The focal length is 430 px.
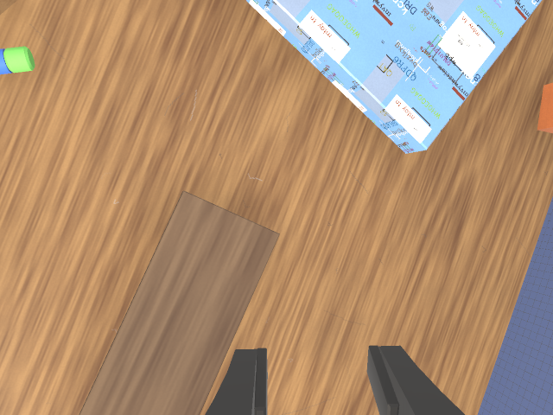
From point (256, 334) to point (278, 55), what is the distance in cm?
14.1

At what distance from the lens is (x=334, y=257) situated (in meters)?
0.226

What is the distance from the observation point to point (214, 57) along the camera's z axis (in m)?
0.209

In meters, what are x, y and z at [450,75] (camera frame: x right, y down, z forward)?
(0.087, -0.066, 0.214)

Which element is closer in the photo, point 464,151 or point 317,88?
point 317,88

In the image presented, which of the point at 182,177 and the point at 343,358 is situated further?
the point at 343,358

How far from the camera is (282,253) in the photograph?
0.719 ft

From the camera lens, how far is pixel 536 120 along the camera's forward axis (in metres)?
0.252

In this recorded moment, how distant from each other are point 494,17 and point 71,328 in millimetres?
258

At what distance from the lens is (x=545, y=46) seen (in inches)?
9.91

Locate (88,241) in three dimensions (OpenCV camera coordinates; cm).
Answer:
(-8.7, 1.6, 19.8)

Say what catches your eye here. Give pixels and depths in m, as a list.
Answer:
- block [182, 313]: 0.168 m

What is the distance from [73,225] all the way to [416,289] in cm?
18.0

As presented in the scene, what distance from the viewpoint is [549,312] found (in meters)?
0.476

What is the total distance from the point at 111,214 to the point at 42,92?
62 mm

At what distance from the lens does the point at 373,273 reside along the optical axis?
0.231 meters

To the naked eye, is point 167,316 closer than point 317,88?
Yes

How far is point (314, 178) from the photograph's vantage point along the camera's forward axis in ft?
0.728
